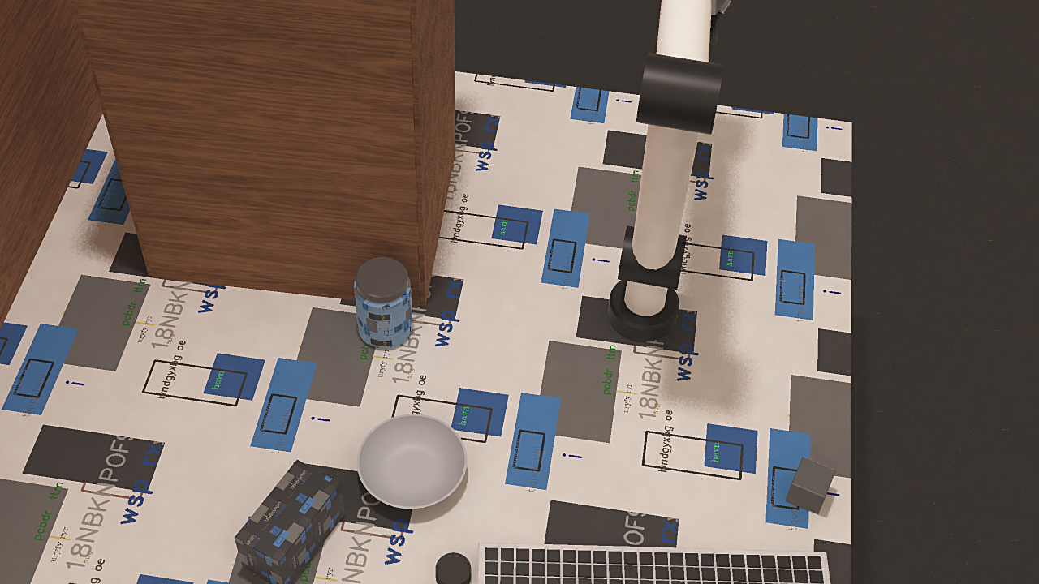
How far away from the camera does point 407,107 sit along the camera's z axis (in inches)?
64.99

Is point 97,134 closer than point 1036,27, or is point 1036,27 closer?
point 97,134

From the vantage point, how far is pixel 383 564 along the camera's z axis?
171.2 cm

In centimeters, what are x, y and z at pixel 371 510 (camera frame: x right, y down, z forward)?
(-18.8, 27.7, 175.7)

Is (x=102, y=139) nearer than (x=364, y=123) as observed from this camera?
No

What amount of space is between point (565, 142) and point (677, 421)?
531mm

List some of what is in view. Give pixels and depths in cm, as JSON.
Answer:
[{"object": "cap", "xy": [453, 569], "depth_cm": 168.7}, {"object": "box", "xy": [291, 525], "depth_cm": 165.3}]

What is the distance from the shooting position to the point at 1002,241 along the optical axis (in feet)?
9.93

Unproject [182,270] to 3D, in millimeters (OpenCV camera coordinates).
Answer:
(-474, -30, 1953)

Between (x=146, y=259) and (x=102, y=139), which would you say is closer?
(x=146, y=259)

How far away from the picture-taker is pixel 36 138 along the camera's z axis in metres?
1.94

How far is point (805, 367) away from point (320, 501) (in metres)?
0.70

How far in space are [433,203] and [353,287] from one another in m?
0.16

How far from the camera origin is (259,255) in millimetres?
1907

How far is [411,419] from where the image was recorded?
181.1cm

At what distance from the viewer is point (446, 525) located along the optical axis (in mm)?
1748

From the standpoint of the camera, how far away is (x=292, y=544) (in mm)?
1637

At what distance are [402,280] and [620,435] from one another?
35.5 centimetres
